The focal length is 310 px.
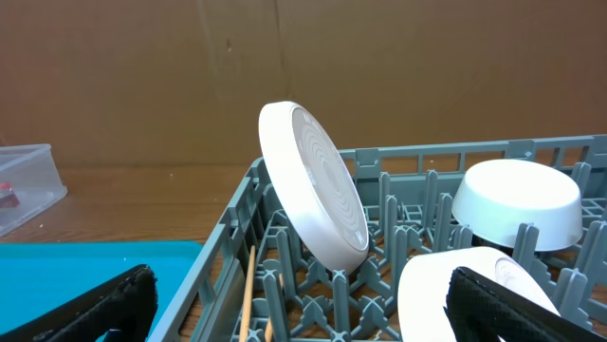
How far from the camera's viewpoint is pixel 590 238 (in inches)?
9.79

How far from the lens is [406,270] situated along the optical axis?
0.191 meters

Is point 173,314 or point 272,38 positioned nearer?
point 173,314

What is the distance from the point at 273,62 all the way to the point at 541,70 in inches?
18.06

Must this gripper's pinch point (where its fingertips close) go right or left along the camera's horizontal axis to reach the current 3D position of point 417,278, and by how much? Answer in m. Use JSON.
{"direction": "right", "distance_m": 0.069}

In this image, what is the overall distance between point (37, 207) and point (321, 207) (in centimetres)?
60.7

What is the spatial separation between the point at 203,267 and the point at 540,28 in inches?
23.66

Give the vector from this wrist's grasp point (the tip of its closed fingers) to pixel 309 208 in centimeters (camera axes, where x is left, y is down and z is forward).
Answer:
(-0.7, -0.6, 13.3)

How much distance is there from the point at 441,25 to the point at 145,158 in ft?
2.191

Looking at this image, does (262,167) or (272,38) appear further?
(272,38)

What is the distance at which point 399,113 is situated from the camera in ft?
1.884

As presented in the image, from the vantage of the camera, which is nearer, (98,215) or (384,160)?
(384,160)

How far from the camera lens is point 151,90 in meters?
0.642

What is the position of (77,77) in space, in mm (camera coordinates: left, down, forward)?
(484, -200, 660)

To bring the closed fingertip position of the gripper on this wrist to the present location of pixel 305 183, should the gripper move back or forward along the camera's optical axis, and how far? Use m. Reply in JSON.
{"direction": "forward", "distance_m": 0.135}

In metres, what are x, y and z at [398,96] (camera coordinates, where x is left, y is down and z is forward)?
(-0.179, -0.134, 0.562)

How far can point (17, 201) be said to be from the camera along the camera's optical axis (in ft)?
1.755

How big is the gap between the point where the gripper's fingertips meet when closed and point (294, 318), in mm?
234

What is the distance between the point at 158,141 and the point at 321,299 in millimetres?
562

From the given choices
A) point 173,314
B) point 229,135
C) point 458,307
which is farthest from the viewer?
point 229,135

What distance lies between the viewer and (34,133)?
0.746 m

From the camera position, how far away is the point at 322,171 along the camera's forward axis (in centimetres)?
28.7

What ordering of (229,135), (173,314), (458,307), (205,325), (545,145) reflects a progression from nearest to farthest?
(458,307) → (173,314) → (205,325) → (545,145) → (229,135)

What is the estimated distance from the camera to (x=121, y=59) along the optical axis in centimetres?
62.5

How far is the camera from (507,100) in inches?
21.06

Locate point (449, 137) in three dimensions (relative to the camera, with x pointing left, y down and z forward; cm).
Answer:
(-27.9, -6.1, 57.7)

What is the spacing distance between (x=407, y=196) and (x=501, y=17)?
1.108 feet
